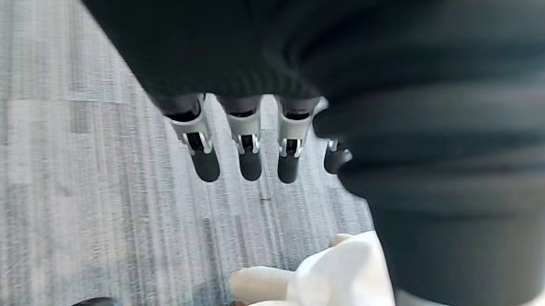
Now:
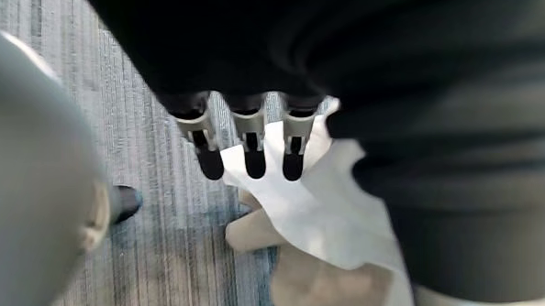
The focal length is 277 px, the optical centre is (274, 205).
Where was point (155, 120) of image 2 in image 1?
[135, 218]
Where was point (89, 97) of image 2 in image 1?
[62, 203]
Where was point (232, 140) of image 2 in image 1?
[214, 229]
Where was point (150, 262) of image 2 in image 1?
out of view
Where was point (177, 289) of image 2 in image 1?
out of view
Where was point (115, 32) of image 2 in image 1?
on the gripper
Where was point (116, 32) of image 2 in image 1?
on the gripper
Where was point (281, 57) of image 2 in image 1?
on the gripper
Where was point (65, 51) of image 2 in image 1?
[35, 158]
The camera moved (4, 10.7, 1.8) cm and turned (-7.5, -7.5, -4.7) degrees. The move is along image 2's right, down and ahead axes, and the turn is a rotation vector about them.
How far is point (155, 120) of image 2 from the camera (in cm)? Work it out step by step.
Same point in image 1: (135, 218)
Lens distortion: small
Without the rotation = (135, 218) rotated by (7.5, 7.5, 4.7) degrees = (178, 172)
Disparity in y = 172 - 120 = 52 px
Pixels from centre = 172 - 205 = -33 px
Depth = (focal length · move down - pixels from centre · move ahead) / disparity = (277 · 10.7 - (-33) · 1.8) / 52 = (2963.9 - (-59.4)) / 52 = 3023.3 / 52 = 58.1 cm
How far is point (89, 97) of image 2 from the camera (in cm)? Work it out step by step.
Same point in image 1: (62, 203)
Lens distortion: small
Without the rotation = (62, 203) rotated by (7.5, 7.5, 4.7) degrees = (114, 153)
Disparity in y = 153 - 97 = 56 px
Pixels from centre = 153 - 205 = -52 px
Depth = (focal length · move down - pixels from centre · move ahead) / disparity = (277 · 10.7 - (-52) · 1.8) / 56 = (2963.9 - (-93.6)) / 56 = 3057.5 / 56 = 54.6 cm
